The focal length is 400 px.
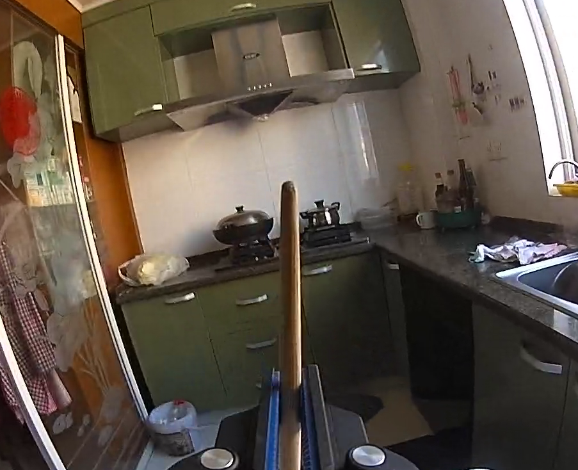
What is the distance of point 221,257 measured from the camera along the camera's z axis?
214.0 centimetres

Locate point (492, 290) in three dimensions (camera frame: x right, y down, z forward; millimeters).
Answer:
(490, 121, 855)

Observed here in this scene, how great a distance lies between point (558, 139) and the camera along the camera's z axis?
1.24 meters

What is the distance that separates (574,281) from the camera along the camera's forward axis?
2.472 ft

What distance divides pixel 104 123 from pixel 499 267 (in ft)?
6.26

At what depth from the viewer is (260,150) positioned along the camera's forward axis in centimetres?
230.8

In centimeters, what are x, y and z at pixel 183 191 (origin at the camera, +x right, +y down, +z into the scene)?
(-62.6, -27.1, 229.7)

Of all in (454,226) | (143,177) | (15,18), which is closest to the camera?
(15,18)

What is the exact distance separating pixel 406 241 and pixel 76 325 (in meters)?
1.44

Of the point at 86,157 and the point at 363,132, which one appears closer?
the point at 86,157

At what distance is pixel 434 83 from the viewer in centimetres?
189.9

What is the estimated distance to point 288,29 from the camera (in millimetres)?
2155

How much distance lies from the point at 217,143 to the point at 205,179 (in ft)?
0.76

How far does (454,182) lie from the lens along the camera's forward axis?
6.005ft

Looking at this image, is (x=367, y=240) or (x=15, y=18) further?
(x=367, y=240)

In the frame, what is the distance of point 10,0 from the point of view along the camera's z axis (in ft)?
3.57

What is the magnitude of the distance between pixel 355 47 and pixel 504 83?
825 mm

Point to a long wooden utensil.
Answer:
(290, 312)
